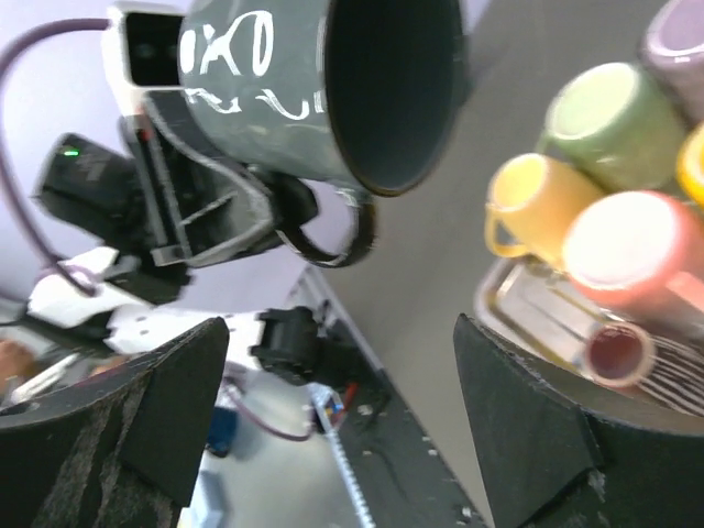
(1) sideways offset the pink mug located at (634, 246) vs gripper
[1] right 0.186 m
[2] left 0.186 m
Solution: 1
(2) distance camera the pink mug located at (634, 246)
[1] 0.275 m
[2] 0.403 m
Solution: 1
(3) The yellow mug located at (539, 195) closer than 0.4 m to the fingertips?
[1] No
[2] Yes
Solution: 2
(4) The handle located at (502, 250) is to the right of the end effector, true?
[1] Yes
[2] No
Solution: 1
